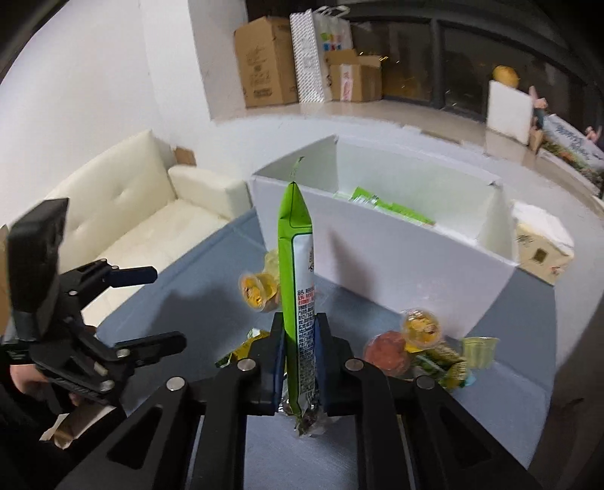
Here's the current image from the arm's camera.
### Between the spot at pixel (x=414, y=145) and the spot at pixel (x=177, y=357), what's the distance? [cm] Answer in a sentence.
The vector from the spot at pixel (x=414, y=145) to the spot at pixel (x=177, y=357) has a length of 54.3cm.

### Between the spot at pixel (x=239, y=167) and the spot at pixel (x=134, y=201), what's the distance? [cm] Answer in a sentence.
The vector from the spot at pixel (x=239, y=167) to the spot at pixel (x=134, y=201) has a length of 63.6cm.

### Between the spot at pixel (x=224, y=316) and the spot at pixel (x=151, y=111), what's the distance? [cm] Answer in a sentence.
The vector from the spot at pixel (x=224, y=316) to the spot at pixel (x=151, y=111) has a length of 132.7cm.

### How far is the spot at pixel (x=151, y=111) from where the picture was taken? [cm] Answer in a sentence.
The depth of the spot at pixel (x=151, y=111) is 90.4cm.

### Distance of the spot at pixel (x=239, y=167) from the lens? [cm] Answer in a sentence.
Along the camera's viewing axis, the spot at pixel (x=239, y=167) is 82.7cm out.

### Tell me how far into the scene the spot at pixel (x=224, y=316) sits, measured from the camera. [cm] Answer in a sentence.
The camera sees the spot at pixel (x=224, y=316) at a depth of 26.3cm.

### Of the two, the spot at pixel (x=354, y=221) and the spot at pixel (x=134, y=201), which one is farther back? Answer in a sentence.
Ranking the spot at pixel (x=354, y=221) and the spot at pixel (x=134, y=201) by depth, the farther comes out as the spot at pixel (x=134, y=201).

